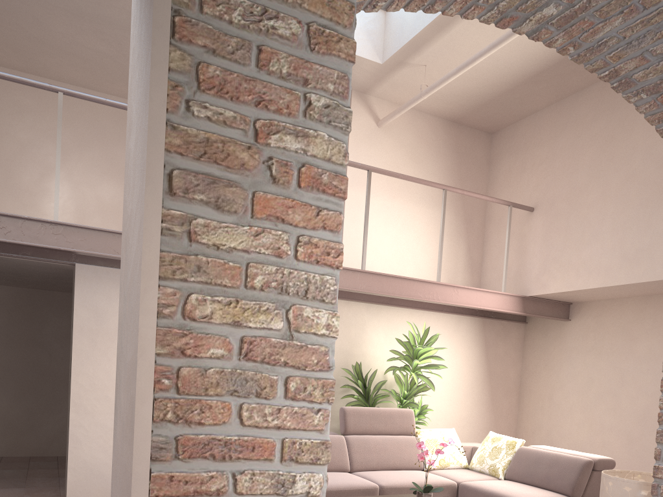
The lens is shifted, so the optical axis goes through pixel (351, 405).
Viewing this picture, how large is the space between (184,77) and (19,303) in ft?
22.4

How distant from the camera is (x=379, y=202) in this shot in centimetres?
648

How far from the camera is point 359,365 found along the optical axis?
5.95 meters

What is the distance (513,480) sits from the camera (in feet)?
17.2

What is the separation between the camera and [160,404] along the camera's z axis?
1211mm

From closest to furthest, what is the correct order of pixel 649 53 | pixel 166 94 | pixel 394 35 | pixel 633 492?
pixel 166 94 < pixel 649 53 < pixel 633 492 < pixel 394 35

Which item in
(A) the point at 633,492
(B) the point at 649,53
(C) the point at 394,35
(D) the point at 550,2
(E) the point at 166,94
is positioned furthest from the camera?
(C) the point at 394,35

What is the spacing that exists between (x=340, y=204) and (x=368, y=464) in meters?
4.01

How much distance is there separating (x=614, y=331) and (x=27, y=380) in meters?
6.78

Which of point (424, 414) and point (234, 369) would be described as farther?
point (424, 414)

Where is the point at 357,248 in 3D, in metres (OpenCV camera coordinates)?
(0.06, -1.71, 6.40)

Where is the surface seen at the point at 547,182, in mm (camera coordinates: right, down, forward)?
(2103, -2388, 6297)

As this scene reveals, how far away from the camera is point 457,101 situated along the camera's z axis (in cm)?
634

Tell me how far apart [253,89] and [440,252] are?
4.90 meters

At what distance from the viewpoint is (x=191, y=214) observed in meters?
1.21

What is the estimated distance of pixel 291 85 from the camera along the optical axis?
130cm

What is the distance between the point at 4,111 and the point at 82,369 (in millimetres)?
3413

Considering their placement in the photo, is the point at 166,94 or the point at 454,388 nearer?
the point at 166,94

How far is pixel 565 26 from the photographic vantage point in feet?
6.58

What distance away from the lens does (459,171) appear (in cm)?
694

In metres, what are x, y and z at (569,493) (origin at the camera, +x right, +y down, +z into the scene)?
(1.74, 0.70, 4.67)

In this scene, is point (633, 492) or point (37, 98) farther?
point (37, 98)

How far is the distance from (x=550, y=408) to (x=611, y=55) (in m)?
5.31
